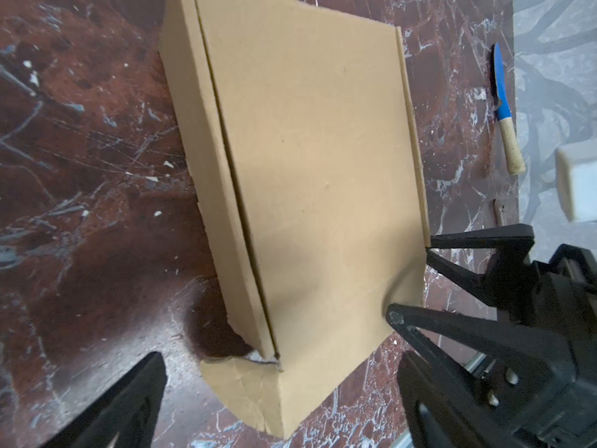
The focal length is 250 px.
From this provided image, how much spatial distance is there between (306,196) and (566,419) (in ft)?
0.536

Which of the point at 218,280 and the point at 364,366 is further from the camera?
the point at 364,366

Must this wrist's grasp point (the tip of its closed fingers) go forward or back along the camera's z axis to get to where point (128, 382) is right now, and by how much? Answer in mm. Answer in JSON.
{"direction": "back", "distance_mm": 20}

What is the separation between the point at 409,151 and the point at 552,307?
0.117m

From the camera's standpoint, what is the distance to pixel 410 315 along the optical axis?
0.162m

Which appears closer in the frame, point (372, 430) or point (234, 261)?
point (234, 261)

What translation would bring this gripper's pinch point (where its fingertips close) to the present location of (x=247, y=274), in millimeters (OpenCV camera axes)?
(-15, -30, 14)

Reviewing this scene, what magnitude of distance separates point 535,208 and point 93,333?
757 millimetres

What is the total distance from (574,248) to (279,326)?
206 mm

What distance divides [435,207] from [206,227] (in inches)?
11.33

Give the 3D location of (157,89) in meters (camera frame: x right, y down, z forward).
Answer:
(-0.076, -0.068, 0.130)

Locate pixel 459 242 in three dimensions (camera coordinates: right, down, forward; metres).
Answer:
(0.127, 0.014, 0.210)

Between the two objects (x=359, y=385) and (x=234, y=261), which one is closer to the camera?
(x=234, y=261)

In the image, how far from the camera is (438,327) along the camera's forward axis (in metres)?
0.152

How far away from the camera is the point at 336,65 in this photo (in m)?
0.143

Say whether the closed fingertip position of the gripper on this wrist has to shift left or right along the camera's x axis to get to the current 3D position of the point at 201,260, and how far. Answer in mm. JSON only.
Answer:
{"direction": "left", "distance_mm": 50}

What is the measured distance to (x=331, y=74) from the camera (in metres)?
0.140

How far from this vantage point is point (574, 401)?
0.118 meters

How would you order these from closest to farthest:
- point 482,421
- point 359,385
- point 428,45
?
point 482,421
point 359,385
point 428,45

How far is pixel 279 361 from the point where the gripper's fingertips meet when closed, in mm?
26

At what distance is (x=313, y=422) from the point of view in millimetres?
200

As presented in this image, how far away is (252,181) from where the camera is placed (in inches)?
4.27

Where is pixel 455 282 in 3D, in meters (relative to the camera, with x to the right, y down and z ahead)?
(0.134, 0.047, 0.227)

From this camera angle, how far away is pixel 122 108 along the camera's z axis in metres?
0.120

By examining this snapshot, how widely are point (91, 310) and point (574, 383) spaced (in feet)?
0.707

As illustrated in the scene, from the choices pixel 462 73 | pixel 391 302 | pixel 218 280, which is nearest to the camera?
pixel 218 280

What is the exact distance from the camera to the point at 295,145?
4.89 inches
